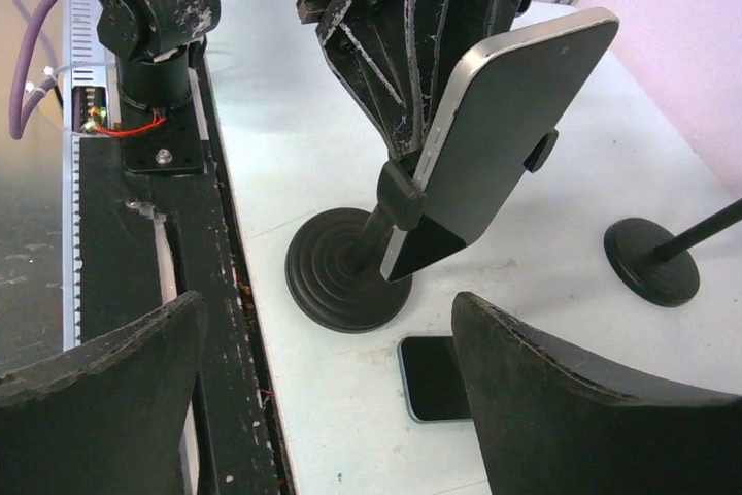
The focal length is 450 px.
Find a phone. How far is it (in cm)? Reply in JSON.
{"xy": [436, 397], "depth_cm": 35.7}
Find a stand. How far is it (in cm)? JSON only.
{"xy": [342, 293], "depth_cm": 37.7}
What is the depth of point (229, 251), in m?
0.383
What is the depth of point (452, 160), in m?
0.190
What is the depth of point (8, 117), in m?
0.394
